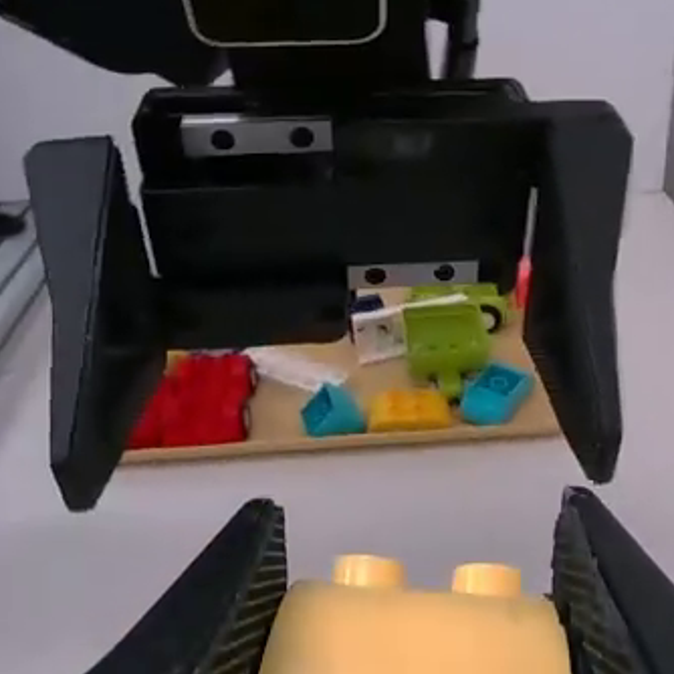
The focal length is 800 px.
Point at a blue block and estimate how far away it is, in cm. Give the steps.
Pixel: (493, 392)
Edge pixels: (473, 379), (515, 411)
Span in pixels = √((515 − 473)² + (411 − 379)²) = 53 px
Actual span ≈ 3.9 cm
Distance = focal length × actual span / span in pixels = 800 × 3.9 / 53 = 58.9 cm
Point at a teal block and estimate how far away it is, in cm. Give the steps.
Pixel: (331, 412)
Edge pixels: (302, 411), (360, 405)
Span in pixels = √((360 − 302)² + (411 − 405)²) = 58 px
Actual span ≈ 4.2 cm
Distance = focal length × actual span / span in pixels = 800 × 4.2 / 58 = 57.9 cm
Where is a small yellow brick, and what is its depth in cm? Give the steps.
Pixel: (408, 408)
Edge pixels: (367, 411), (450, 408)
Span in pixels = √((450 − 367)² + (411 − 408)²) = 83 px
Actual span ≈ 6.0 cm
Distance = focal length × actual span / span in pixels = 800 × 6.0 / 83 = 57.8 cm
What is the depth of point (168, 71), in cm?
25.5
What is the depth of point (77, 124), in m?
0.868
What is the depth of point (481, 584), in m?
0.088
